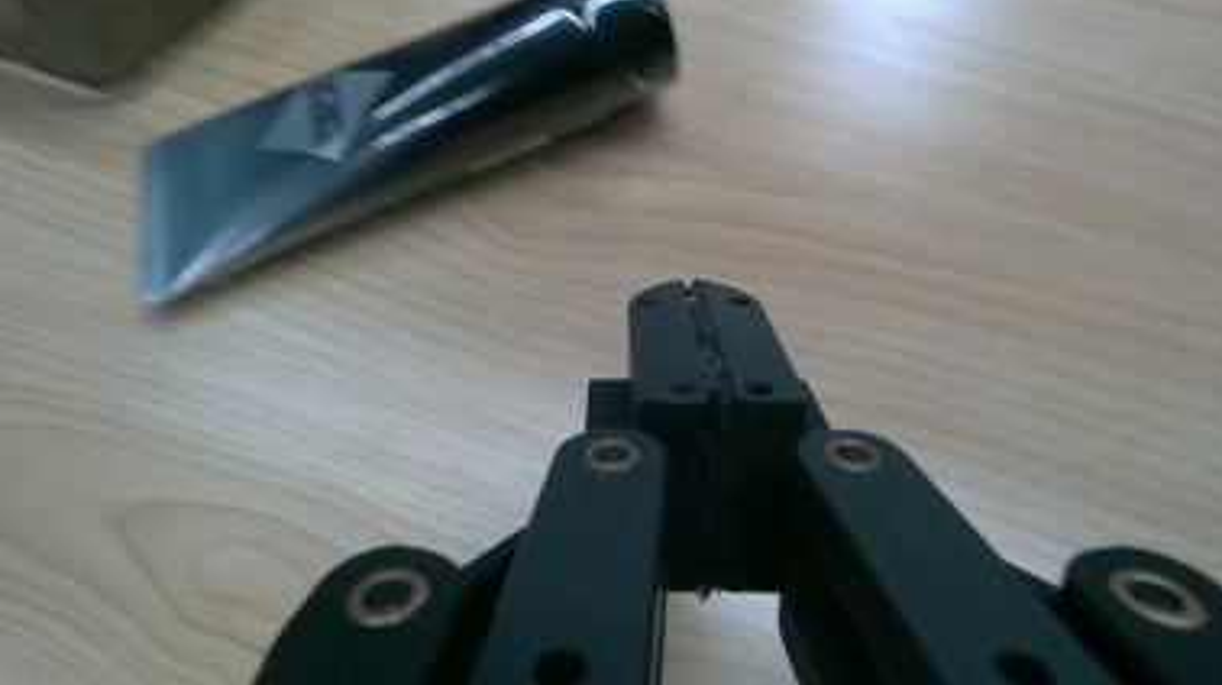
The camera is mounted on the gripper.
**Would you say the tube is wider than 4 in? Reply YES or NO.**
NO

**In the real world, how long is the tube? In inches, please.**
Approx. 6 in

